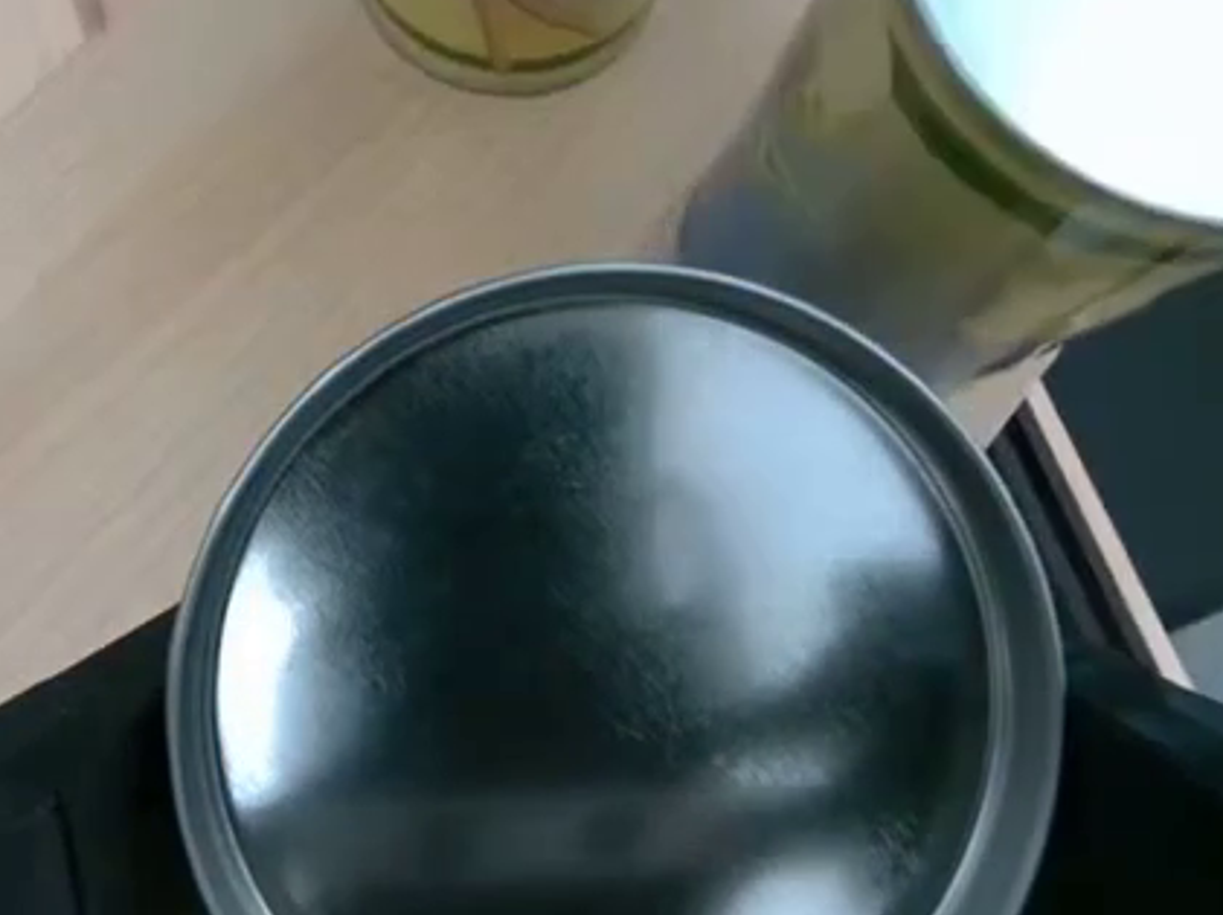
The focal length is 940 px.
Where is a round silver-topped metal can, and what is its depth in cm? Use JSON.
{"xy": [620, 646], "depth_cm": 7.3}
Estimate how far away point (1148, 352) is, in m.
1.25
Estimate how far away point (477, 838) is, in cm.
7.1
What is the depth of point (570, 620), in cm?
7.4
